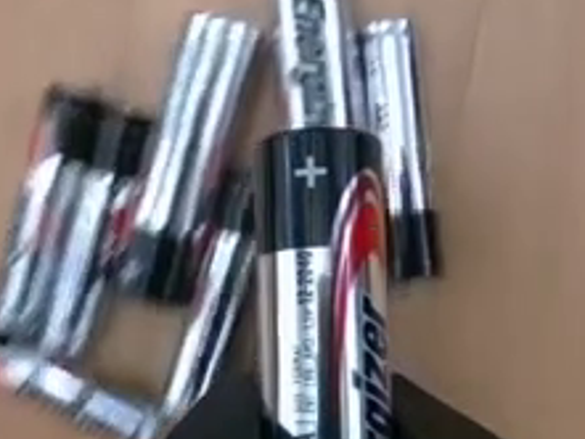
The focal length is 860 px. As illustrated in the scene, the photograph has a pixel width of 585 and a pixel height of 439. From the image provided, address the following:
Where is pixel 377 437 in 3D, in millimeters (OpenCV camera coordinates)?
(9, 23, 89)

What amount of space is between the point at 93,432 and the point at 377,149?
0.082m

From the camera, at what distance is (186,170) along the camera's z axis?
142mm

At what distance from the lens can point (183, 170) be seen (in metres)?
0.142

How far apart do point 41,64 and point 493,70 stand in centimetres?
8.0

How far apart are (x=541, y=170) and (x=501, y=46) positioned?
22 mm

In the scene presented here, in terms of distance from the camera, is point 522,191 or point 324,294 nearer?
point 324,294

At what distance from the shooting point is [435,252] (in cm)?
14.4

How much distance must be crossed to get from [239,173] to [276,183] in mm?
51

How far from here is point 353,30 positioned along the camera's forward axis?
0.493ft

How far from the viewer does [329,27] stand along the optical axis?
141 millimetres

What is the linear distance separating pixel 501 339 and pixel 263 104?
0.058 metres

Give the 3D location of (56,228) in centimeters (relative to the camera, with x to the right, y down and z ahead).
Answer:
(-4.1, 0.2, 14.7)

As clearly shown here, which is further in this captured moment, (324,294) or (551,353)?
(551,353)

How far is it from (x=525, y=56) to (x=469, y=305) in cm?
4.3

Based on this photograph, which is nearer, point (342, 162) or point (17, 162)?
point (342, 162)

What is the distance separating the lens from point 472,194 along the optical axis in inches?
5.87

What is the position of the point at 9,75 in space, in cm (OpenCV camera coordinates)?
(-5.2, -2.6, 15.7)

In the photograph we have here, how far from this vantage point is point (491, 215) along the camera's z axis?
149 millimetres

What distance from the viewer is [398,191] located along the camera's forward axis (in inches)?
5.62

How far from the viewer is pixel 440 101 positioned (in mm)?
150
